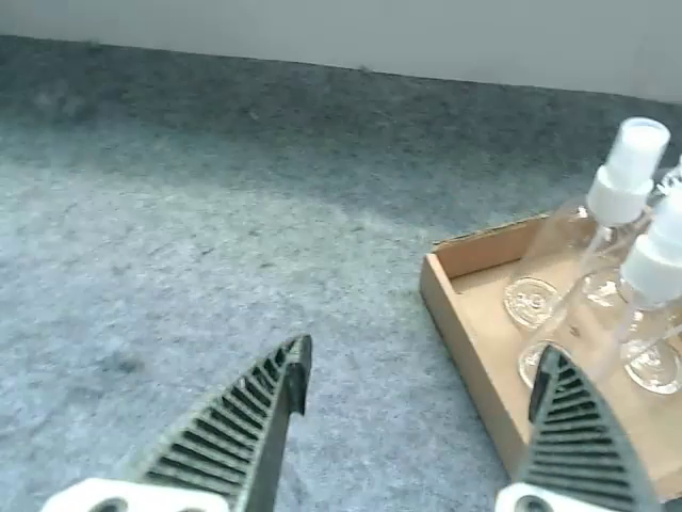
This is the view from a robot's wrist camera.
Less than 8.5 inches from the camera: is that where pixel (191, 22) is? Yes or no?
no
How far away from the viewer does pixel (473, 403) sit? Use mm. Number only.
278
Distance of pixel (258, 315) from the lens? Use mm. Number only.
301
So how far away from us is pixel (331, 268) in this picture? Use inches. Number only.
12.7
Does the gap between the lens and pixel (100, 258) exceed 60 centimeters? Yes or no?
no
